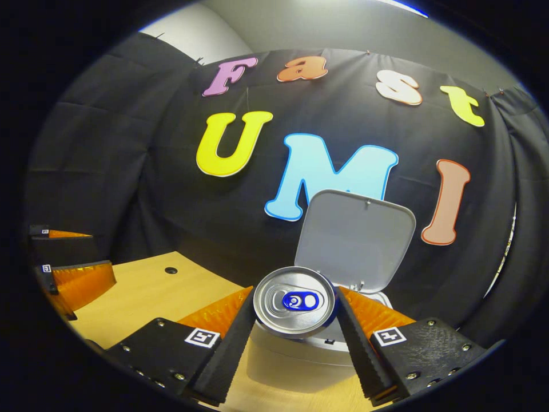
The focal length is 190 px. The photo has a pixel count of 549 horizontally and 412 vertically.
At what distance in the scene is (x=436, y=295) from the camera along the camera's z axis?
1.185ft

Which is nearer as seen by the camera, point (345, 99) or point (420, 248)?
point (420, 248)

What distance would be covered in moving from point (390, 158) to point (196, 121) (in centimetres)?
77.6

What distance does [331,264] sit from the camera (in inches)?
11.68

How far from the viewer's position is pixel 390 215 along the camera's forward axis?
0.795 ft

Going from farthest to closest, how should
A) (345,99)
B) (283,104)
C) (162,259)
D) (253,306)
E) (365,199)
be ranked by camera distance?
(162,259) > (283,104) > (345,99) > (365,199) > (253,306)

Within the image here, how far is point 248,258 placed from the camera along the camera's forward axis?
1.937 feet

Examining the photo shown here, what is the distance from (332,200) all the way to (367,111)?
417 millimetres

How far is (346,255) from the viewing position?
0.927 ft

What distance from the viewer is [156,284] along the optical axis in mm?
472

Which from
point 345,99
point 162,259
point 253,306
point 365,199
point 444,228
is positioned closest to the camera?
point 253,306

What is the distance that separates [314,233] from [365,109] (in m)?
0.48

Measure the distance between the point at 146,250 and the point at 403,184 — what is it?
112.0 cm

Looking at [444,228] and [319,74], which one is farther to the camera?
[319,74]

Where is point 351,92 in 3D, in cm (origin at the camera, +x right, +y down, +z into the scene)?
(24.6, -44.6, 46.2)

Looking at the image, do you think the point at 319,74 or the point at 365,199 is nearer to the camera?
the point at 365,199

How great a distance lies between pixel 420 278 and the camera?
0.39 metres

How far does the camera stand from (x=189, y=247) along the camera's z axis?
2.293 feet

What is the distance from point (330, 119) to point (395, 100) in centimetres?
25.9

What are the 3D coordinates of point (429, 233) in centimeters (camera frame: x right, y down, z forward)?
(44.0, 8.8, 37.2)

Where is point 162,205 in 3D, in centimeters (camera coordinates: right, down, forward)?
(-51.9, -0.6, 72.3)

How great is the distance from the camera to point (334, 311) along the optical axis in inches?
4.22

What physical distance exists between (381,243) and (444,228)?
33.6 cm
